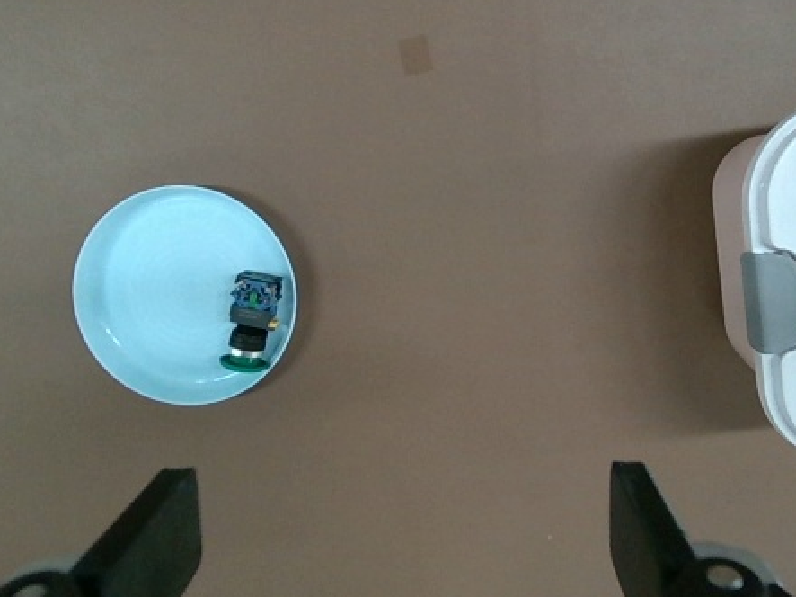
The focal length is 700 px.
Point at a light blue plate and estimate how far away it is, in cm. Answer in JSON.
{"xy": [162, 259], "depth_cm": 58.4}
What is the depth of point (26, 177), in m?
0.578
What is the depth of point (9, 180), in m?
0.578
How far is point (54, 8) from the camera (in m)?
0.563
